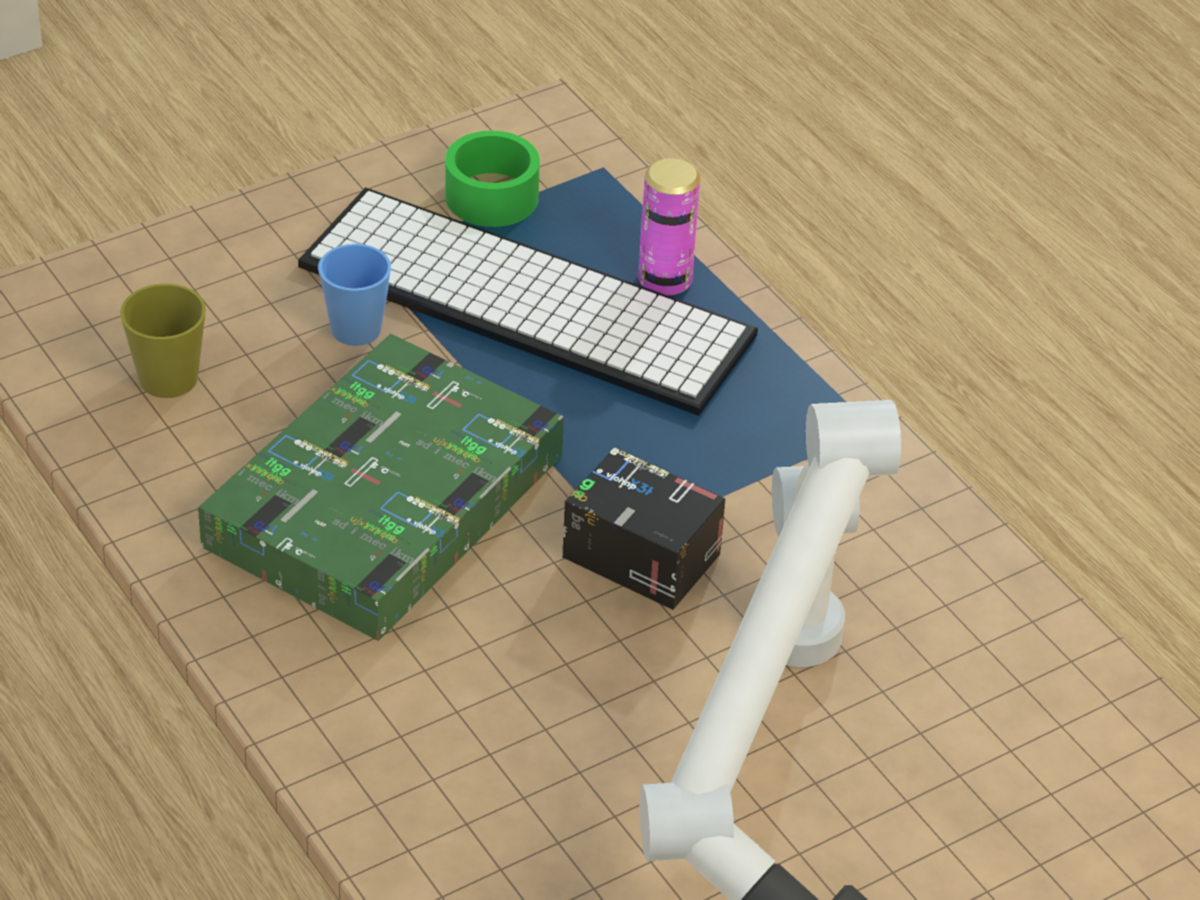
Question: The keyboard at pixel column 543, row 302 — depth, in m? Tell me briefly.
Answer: Measured from the camera, the keyboard at pixel column 543, row 302 is 2.88 meters away.

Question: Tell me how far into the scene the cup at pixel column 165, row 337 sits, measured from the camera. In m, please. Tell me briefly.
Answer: The distance between the lens and the cup at pixel column 165, row 337 is 2.72 meters.

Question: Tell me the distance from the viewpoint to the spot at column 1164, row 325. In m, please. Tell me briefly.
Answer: Along the camera's viewing axis, the spot at column 1164, row 325 is 4.25 meters out.

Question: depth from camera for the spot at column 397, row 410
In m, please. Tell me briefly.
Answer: In camera coordinates, the spot at column 397, row 410 has a depth of 2.71 meters.

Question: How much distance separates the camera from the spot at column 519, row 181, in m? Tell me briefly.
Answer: The depth of the spot at column 519, row 181 is 2.96 meters.

